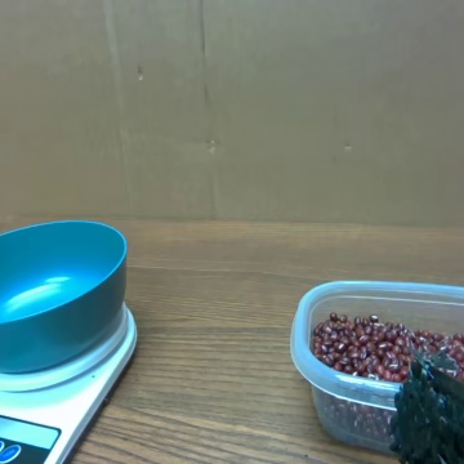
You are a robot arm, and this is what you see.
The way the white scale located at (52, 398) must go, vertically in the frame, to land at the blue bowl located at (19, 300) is up.
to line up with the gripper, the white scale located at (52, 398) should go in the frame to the right.
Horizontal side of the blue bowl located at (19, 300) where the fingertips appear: right
